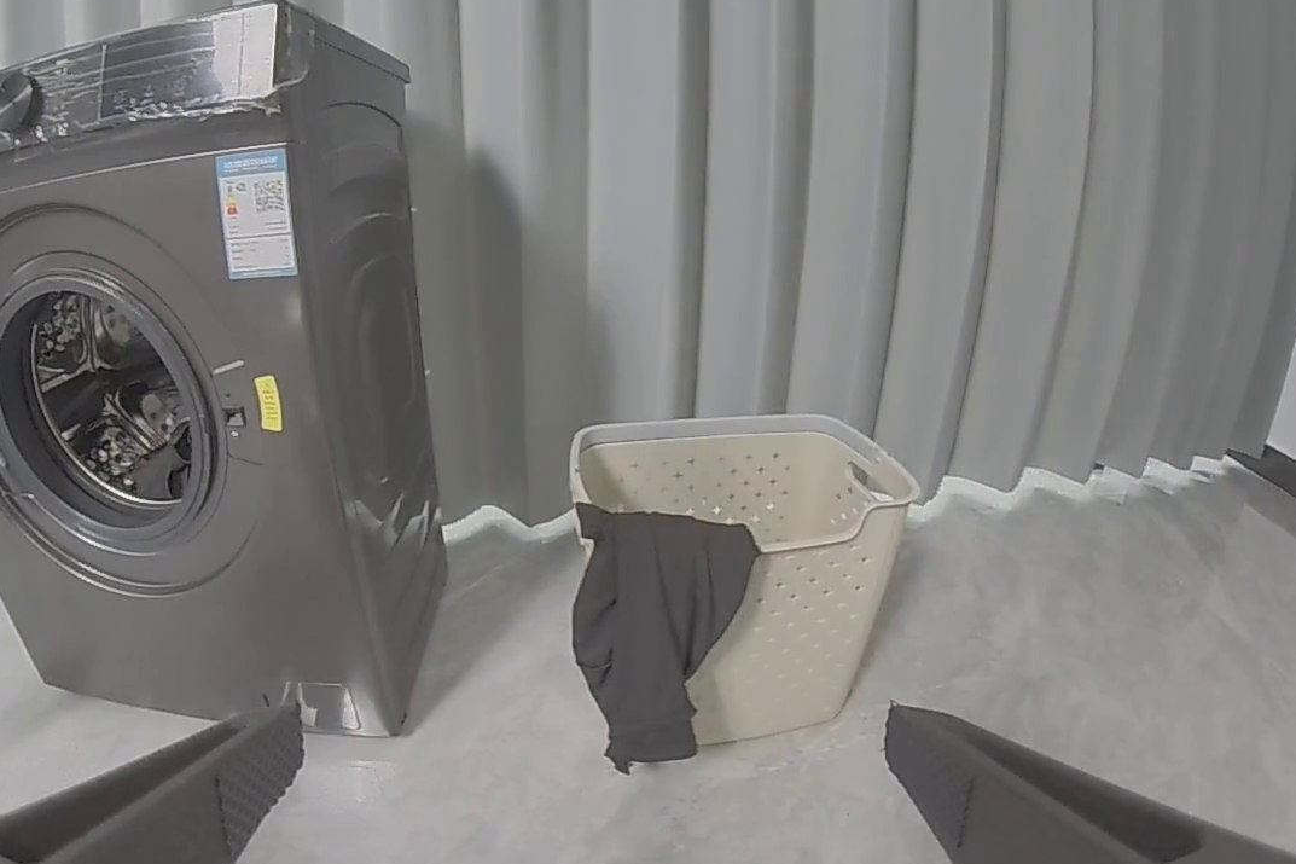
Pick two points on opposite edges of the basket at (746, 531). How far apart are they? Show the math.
Physical size ~ 42.1 cm
Edge pixels: (740, 418), (759, 735)
Size in pixels = sqrt((759 - 740)**2 + (735 - 418)**2) = 318 px
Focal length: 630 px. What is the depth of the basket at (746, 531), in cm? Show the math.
Distance = focal length * physical size / size in pixels = 630 * 42.1 / 318 = 83.4 cm
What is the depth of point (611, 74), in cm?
98.4
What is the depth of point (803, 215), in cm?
107.2
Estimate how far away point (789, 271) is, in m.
1.085
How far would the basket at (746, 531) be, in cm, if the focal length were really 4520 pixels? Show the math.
Distance = focal length * physical size / size in pixels = 4520 * 42.1 / 318 = 598.4 cm
